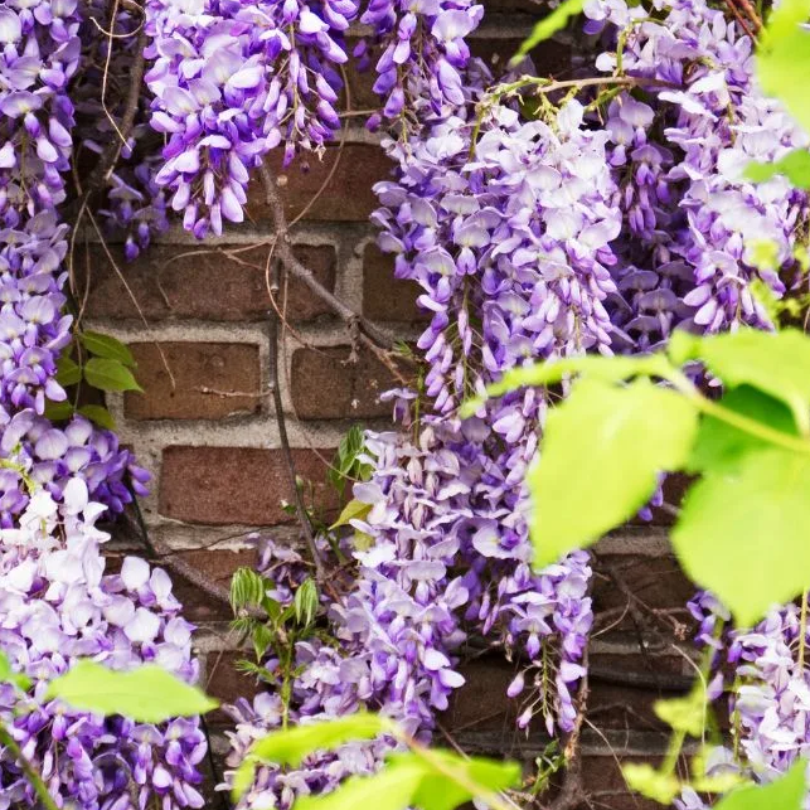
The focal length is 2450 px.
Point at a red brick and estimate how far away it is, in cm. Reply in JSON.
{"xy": [195, 284], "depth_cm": 195.6}
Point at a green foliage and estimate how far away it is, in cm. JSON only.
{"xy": [604, 459], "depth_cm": 88.8}
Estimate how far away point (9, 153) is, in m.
1.708
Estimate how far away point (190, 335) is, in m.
1.956
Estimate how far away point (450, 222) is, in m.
1.718
